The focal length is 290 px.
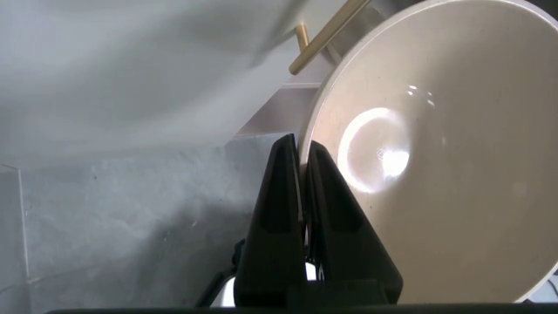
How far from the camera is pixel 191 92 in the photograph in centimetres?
30.8

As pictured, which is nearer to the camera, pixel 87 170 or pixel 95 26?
pixel 95 26

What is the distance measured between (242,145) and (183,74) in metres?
0.591

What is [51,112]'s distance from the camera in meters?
0.279

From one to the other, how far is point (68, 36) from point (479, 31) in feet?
0.740

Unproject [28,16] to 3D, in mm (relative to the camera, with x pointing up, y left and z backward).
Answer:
(78, 138, -152)

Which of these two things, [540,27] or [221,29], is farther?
[221,29]

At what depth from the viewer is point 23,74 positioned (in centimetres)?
20.5

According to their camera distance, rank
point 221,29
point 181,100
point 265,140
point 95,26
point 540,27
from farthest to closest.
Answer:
point 265,140, point 181,100, point 221,29, point 95,26, point 540,27

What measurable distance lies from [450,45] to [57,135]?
1.382ft

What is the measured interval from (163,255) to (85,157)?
0.342 metres

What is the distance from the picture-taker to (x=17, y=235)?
0.591 m

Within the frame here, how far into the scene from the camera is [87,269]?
0.646 metres

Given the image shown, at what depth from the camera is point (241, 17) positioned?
0.635 feet

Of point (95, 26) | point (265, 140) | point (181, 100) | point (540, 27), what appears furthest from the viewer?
point (265, 140)

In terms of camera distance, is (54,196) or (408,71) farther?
(54,196)

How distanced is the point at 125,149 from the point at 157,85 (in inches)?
10.81

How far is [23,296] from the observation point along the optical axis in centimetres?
58.6

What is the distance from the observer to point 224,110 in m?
0.398

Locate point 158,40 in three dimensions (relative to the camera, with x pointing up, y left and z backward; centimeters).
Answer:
(8.5, 8.7, -20.0)

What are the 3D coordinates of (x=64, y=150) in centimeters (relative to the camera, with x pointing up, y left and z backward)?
(1.3, 32.6, -42.0)

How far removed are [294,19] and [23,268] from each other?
765 millimetres

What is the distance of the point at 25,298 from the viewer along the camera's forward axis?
1.964ft
